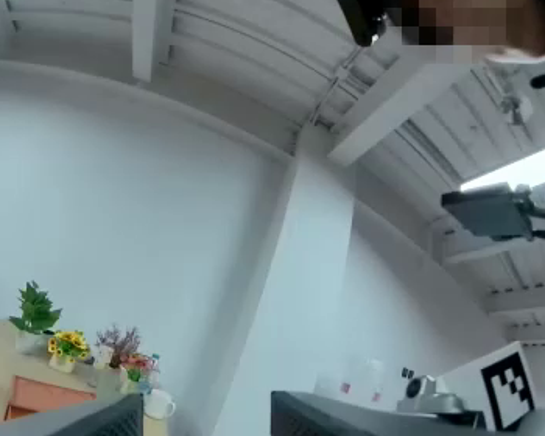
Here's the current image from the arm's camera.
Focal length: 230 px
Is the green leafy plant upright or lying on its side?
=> Mostly upright
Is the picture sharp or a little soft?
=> A little soft
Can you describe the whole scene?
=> The view looks up at an angle in a room with pale walls, a thick column and a ceiling with exposed beams and pipes. Several potted plants and flowers and a white mug sit at the lower left, and a black and white square marker is at the lower right. Dark gripper parts show along the bottom edge.
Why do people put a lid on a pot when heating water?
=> A lid keeps the heat in, so the water boils sooner.
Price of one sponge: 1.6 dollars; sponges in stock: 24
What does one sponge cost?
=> One sponge costs 1.6 dollars.
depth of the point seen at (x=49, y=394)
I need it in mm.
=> ~299 mm.
